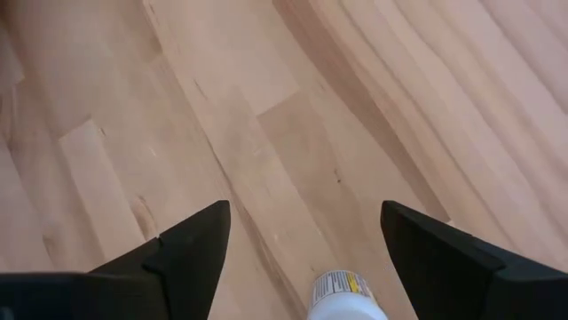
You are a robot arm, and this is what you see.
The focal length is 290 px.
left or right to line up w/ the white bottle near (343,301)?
right
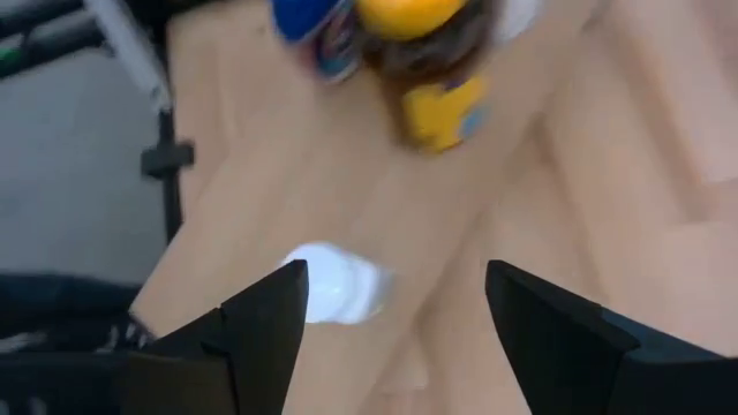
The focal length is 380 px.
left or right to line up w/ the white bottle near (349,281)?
left
